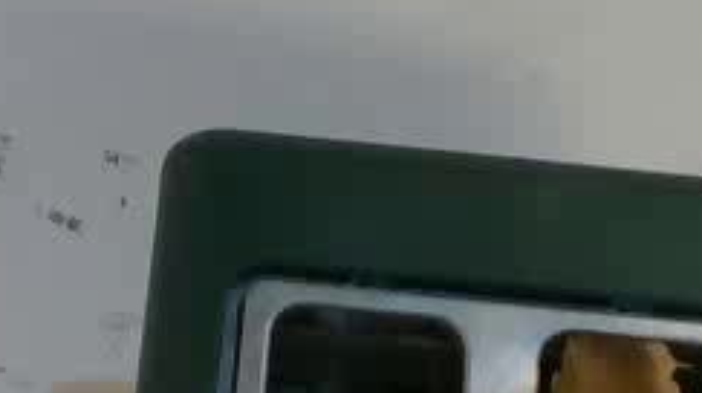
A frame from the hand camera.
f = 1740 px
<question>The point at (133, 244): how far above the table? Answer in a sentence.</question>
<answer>It's 0 mm up.</answer>
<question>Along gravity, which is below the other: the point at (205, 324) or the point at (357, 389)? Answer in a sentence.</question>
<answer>The point at (357, 389) is lower.</answer>
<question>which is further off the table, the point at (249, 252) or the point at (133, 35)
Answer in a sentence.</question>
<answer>The point at (249, 252) is higher.</answer>
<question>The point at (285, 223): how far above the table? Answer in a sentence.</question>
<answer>It's 158 mm up.</answer>
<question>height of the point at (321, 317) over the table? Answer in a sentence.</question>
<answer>It's 153 mm up.</answer>
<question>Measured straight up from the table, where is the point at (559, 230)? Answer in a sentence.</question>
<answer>It's 158 mm up.</answer>
